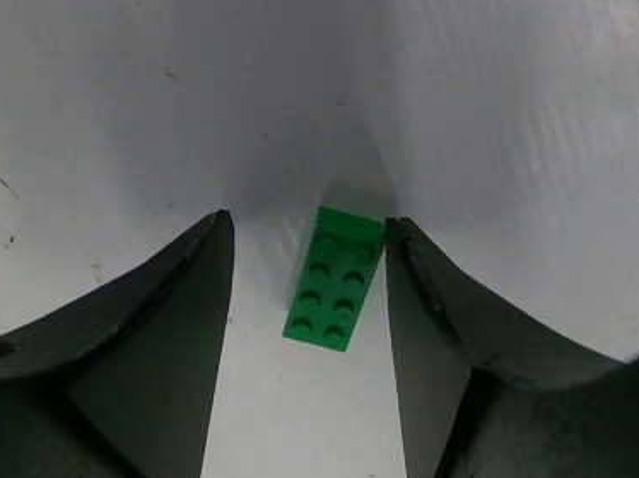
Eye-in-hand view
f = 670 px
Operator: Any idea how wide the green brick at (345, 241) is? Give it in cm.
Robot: about 1.5 cm
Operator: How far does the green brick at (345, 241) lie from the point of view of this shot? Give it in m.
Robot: about 0.149 m
